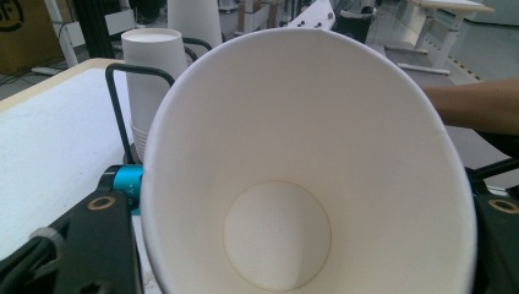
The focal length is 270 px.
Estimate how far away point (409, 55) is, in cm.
305.1
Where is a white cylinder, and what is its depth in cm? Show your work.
Location: (194, 15)
Edge pixels: (168, 23), (219, 23)
Apparent size = 219 − 168 = 51 px
Physical size ≈ 6.2 cm
Depth = focal length × physical size / apparent size = 270 × 6.2 / 51 = 32.8 cm
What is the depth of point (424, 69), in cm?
267.0
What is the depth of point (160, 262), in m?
0.062
